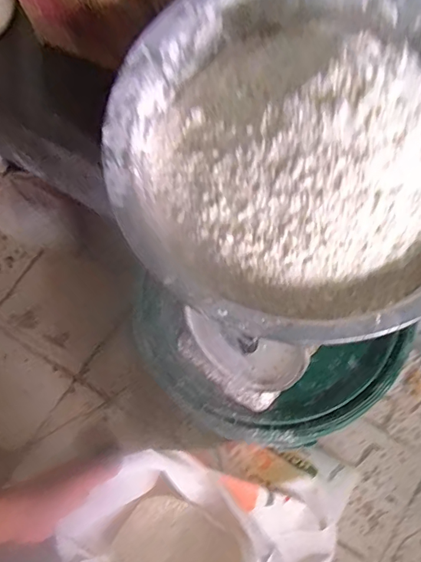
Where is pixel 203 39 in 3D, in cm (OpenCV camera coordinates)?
(-0.3, -21.6, 47.1)

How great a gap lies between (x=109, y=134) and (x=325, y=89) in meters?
0.18

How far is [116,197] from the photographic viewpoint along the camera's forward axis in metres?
0.41

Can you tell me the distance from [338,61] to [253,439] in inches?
19.17

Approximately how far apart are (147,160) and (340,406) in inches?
16.66

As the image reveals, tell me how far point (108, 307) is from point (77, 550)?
32.53 inches

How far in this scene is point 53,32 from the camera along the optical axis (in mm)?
624

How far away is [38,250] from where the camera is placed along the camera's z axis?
4.609ft

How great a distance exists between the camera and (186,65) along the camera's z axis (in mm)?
476

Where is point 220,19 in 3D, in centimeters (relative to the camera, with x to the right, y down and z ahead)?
(1.3, -23.2, 46.9)

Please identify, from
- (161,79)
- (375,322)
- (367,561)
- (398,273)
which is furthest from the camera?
(367,561)

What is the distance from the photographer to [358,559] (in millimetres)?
1015

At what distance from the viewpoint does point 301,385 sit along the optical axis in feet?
2.23

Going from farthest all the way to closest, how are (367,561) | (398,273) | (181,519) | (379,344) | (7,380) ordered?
(7,380) → (367,561) → (379,344) → (181,519) → (398,273)

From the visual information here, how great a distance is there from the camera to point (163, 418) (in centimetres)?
119.6

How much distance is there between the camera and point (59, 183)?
801 mm

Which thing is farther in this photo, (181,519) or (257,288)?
(181,519)

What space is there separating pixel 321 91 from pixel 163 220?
0.18 meters

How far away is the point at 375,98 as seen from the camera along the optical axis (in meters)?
0.34

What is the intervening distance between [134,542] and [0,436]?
0.81m

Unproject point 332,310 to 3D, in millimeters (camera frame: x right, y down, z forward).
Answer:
(103, 26, 384)

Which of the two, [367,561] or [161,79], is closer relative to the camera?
[161,79]

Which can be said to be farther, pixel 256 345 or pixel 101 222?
pixel 101 222
